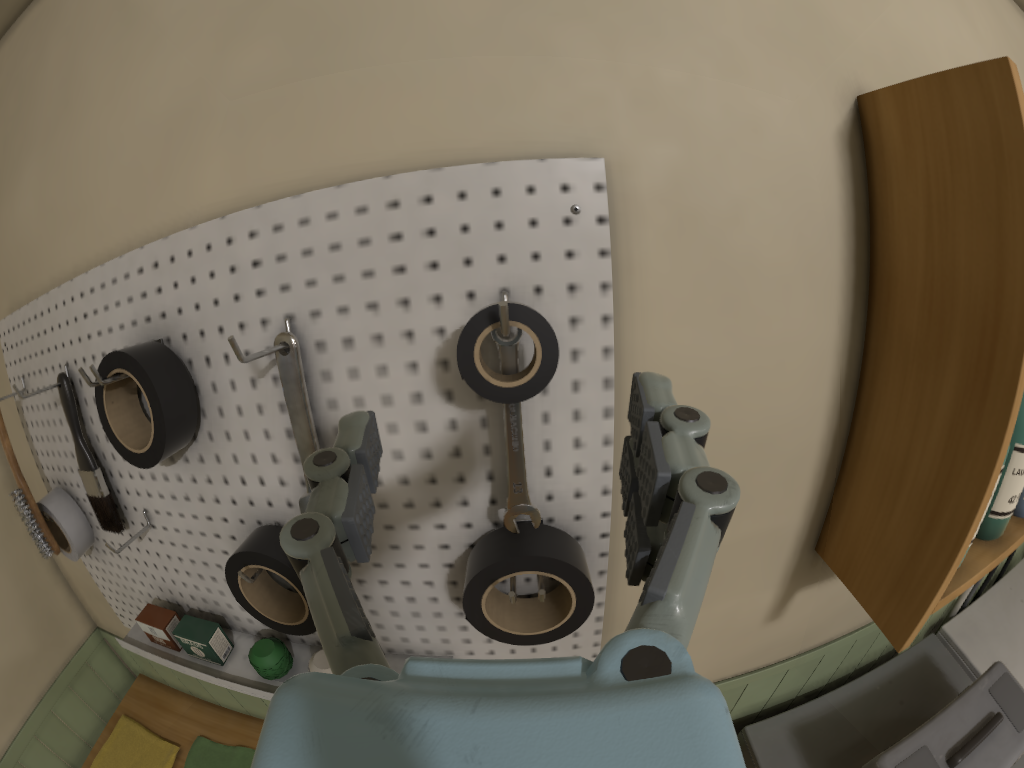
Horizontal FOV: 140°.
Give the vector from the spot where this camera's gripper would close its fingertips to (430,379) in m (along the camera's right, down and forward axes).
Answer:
(-0.060, -0.022, 0.180)

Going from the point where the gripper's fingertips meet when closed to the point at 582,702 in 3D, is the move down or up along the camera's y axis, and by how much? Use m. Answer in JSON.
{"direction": "down", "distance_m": 0.023}

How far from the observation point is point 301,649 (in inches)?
16.78

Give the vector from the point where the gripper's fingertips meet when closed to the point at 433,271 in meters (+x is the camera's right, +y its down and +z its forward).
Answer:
(-0.054, -0.102, 0.154)

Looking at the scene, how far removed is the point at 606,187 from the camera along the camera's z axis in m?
0.280

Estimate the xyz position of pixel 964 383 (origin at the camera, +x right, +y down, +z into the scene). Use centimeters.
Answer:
(38.1, 0.0, 20.2)

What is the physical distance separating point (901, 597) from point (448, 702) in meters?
0.491

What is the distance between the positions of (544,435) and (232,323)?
289 millimetres

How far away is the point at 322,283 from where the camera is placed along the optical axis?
0.981 ft

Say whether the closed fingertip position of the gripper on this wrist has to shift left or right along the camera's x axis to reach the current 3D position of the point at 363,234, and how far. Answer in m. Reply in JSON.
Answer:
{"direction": "left", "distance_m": 0.108}

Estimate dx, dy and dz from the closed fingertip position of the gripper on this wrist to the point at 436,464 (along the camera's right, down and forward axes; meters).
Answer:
(-0.061, 0.050, 0.203)

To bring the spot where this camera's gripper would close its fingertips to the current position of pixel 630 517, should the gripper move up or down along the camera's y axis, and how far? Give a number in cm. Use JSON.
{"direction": "down", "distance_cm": 2.1}

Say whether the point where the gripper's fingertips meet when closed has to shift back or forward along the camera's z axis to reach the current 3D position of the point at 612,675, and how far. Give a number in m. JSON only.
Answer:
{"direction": "back", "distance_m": 0.097}

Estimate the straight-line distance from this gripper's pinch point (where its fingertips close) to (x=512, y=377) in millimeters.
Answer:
124

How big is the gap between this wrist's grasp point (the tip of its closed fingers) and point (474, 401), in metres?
0.187

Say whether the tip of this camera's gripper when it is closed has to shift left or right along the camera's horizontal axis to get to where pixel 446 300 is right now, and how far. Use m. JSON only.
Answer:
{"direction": "left", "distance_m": 0.045}

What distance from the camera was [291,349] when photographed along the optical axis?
0.977 ft

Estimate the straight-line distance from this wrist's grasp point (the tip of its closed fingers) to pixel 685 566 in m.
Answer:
0.087

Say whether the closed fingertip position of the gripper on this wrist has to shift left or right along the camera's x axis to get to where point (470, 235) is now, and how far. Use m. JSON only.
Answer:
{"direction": "left", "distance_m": 0.027}

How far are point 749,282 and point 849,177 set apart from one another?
17.6 cm
